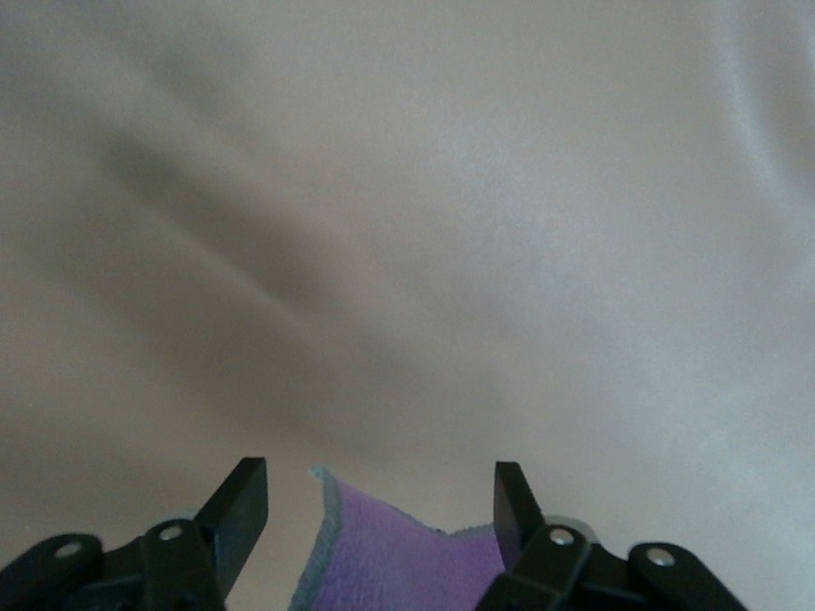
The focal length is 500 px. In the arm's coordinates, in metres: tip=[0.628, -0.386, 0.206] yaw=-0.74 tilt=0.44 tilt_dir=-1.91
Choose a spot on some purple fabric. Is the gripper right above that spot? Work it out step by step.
Purple fabric: at (377, 560)
Spot straight below the gripper: (380, 497)
Error right in the picture ≈ -0.005 m
Error up in the picture ≈ 0.008 m (as if seen from straight overhead; perspective puts the point's pixel below the landing spot)
Picture right, in the arm's axes = (cos(yaw), sin(yaw)) = (cos(-0.74), sin(-0.74)) = (0.738, -0.674)
Picture up, in the arm's axes = (-sin(yaw), cos(yaw)) = (0.674, 0.738)
Move = error right · picture right + error up · picture up = -0.005 · (0.738, -0.674) + 0.008 · (0.674, 0.738) = (0.002, 0.009) m
New position = tip + move = (0.628, -0.386) + (0.002, 0.009) = (0.630, -0.377) m
Distance to move = √(0.002² + 0.009²) = 0.009 m
Lined up (within 0.02 m)? 0.009 < 0.02, so yes
